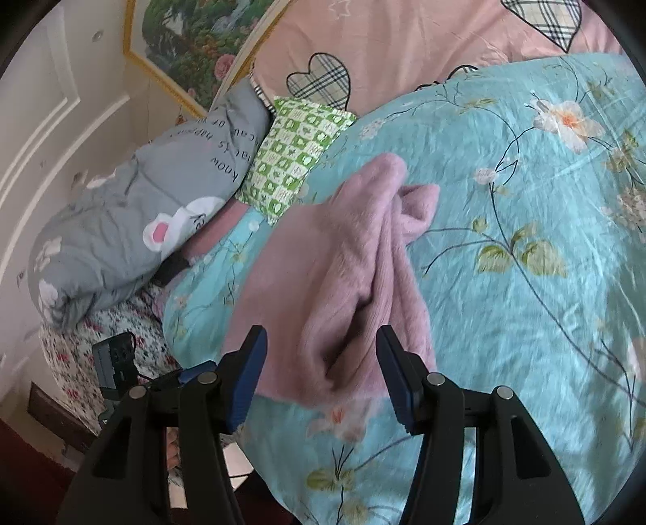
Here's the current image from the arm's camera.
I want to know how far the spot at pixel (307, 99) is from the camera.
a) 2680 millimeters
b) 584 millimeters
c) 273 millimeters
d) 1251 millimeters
b
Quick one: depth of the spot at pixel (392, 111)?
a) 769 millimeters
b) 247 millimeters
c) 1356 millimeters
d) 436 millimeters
d
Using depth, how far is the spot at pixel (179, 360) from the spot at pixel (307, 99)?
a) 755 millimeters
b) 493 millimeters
a
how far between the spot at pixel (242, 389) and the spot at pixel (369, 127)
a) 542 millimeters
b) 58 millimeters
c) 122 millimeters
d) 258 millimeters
a
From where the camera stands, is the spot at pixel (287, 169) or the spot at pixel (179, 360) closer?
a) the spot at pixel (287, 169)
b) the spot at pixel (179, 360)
b
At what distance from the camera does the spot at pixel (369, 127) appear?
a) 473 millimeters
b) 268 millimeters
a
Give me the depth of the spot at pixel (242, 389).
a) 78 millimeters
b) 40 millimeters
a
